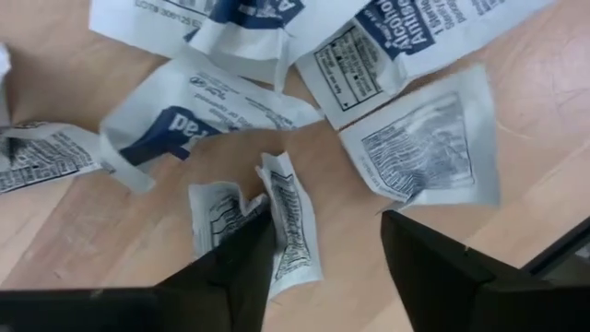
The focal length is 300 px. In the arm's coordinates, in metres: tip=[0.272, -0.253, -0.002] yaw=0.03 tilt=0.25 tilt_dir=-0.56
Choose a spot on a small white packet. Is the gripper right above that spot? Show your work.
Small white packet: pixel (52, 148)
Where the gripper would land: (325, 221)
Gap right in the picture ≈ -0.078 m
Gap up in the picture ≈ 0.035 m
Picture right, in the arm's axes = (cos(yaw), sin(yaw)) = (cos(0.03), sin(0.03)) = (1.000, 0.030)
Picture up, in the arm's axes = (-sin(yaw), cos(yaw)) = (-0.030, 1.000)
Move = gap right × picture right + gap up × picture up = -0.078 × (1.000, 0.030) + 0.035 × (-0.030, 1.000) = (-0.079, 0.033) m
Target = tip + move = (0.272, -0.253) + (-0.079, 0.033) = (0.193, -0.220) m
Length of the move = √((-0.079)² + 0.033²) = 0.086 m
Lined up (within 0.02 m)? 0.086 ≥ 0.02, so no
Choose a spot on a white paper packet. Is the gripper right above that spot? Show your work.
White paper packet: pixel (420, 146)
Where the gripper would land: (325, 221)
Gap right in the picture ≈ 0.030 m
Gap up in the picture ≈ 0.028 m
Picture right, in the arm's axes = (cos(yaw), sin(yaw)) = (cos(0.03), sin(0.03)) = (1.000, 0.030)
Picture up, in the arm's axes = (-sin(yaw), cos(yaw)) = (-0.030, 1.000)
Move = gap right × picture right + gap up × picture up = 0.030 × (1.000, 0.030) + 0.028 × (-0.030, 1.000) = (0.029, 0.029) m
Target = tip + move = (0.272, -0.253) + (0.029, 0.029) = (0.301, -0.224) m
Length of the move = √(0.029² + 0.029²) = 0.041 m
Lined up (within 0.02 m)? 0.041 ≥ 0.02, so no
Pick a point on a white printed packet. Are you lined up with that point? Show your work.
White printed packet: pixel (422, 32)
Where the gripper would land: (325, 221)
Gap right in the picture ≈ 0.022 m
Gap up in the picture ≈ 0.062 m
Picture right, in the arm's axes = (cos(yaw), sin(yaw)) = (cos(0.03), sin(0.03)) = (1.000, 0.030)
Picture up, in the arm's axes = (-sin(yaw), cos(yaw)) = (-0.030, 1.000)
Move = gap right × picture right + gap up × picture up = 0.022 × (1.000, 0.030) + 0.062 × (-0.030, 1.000) = (0.020, 0.063) m
Target = tip + move = (0.272, -0.253) + (0.020, 0.063) = (0.292, -0.190) m
Length of the move = √(0.020² + 0.063²) = 0.066 m
Lined up (within 0.02 m)? 0.066 ≥ 0.02, so no
